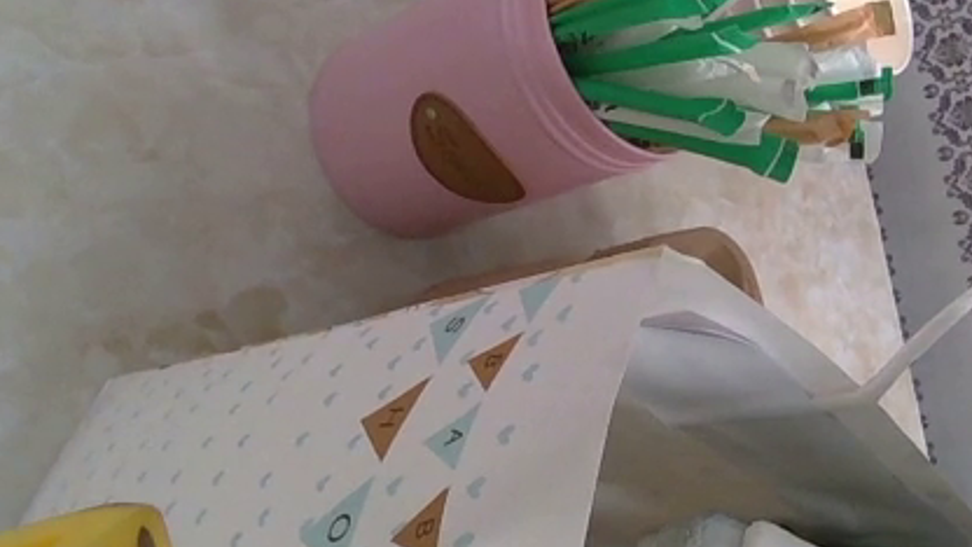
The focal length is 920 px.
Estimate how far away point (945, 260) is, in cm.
83.4
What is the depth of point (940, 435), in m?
0.841
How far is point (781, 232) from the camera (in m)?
0.687
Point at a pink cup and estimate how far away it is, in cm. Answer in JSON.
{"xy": [449, 120], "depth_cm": 35.6}
